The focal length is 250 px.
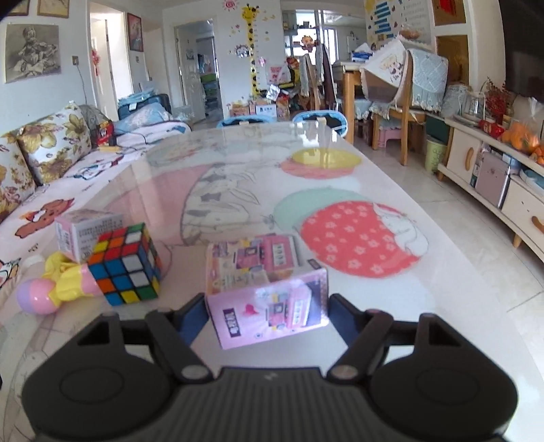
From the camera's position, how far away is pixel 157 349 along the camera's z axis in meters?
0.07

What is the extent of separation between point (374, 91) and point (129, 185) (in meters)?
1.78

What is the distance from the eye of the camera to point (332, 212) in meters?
0.28

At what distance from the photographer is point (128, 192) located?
396mm

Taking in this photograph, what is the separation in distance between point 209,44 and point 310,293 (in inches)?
199.90

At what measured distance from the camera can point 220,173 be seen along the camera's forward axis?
418mm

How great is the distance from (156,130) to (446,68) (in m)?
1.92

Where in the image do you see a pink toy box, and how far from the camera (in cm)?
(268, 292), 11.0 cm

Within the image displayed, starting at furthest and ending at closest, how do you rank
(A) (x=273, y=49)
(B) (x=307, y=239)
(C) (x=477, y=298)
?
(A) (x=273, y=49), (B) (x=307, y=239), (C) (x=477, y=298)

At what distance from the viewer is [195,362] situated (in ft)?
0.19

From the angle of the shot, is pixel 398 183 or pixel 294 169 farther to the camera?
pixel 398 183

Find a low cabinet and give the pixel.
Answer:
[492, 180]

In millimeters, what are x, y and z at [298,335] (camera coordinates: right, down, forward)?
(18, 63, 158)

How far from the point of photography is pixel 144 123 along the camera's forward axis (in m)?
1.39

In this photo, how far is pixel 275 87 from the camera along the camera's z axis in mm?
3194

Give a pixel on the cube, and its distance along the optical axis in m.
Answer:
(124, 263), 0.165 m

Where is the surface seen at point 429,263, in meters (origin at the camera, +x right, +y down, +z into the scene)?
(0.145, 0.022, 0.198)

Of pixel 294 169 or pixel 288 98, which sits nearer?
pixel 294 169

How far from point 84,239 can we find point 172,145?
1.776 ft

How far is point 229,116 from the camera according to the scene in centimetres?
356.1
